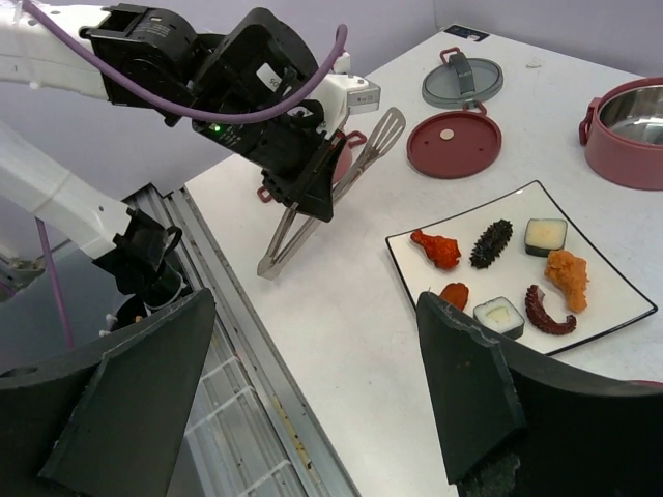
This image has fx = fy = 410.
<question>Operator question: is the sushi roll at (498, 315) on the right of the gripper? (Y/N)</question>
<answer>Y.</answer>
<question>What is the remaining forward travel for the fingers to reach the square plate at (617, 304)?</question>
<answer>About 5.8 in.</answer>
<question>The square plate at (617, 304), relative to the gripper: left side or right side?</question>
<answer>Right.</answer>
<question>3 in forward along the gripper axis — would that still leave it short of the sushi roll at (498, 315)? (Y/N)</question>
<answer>Y.</answer>
